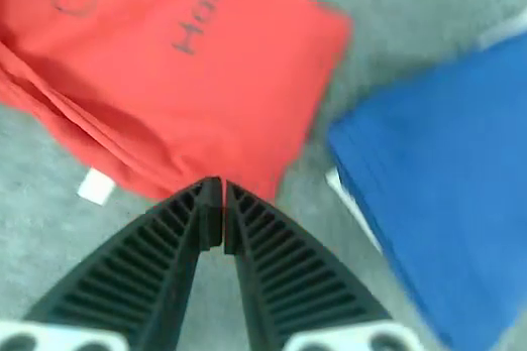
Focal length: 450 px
- the small white tag at (97, 187) observed depth: 267 mm.
- the small white tag at (97, 187) width: 17 mm.
